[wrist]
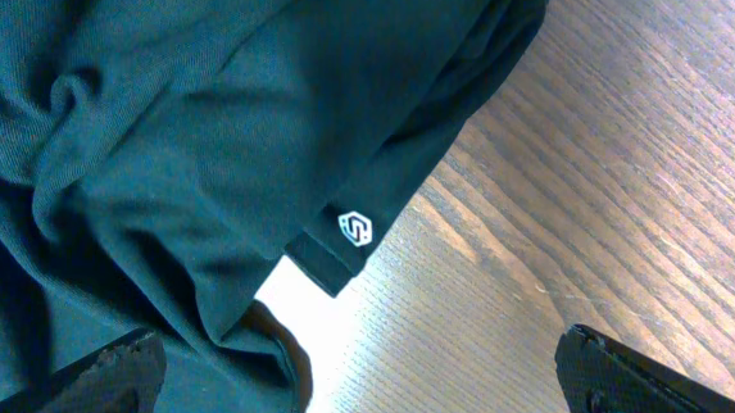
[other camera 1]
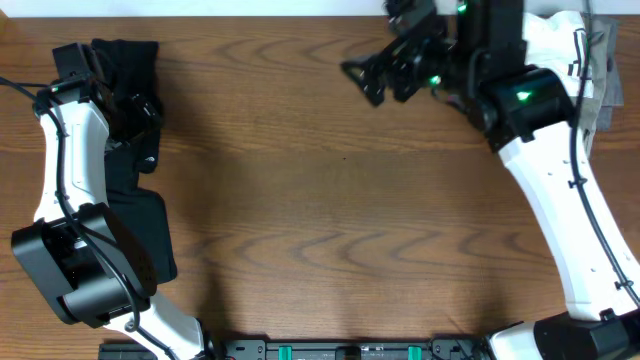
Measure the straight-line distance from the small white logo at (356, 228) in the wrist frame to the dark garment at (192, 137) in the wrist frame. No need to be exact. The distance of the small white logo at (356, 228) in the wrist frame from the dark garment at (192, 137) in the wrist frame is about 0.09 metres.
